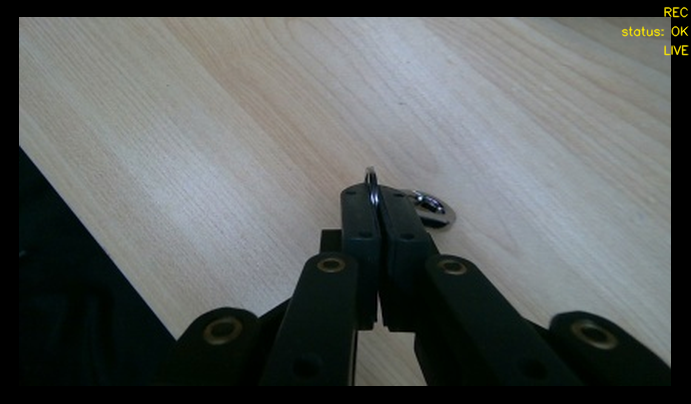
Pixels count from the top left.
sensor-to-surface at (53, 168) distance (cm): 16.0
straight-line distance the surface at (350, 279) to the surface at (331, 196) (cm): 8.3
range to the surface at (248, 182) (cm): 15.3
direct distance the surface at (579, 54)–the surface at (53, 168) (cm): 25.3
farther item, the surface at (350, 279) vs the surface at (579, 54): surface at (579, 54)
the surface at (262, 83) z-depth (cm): 15.9
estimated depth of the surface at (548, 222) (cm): 14.3
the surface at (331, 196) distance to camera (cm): 15.0
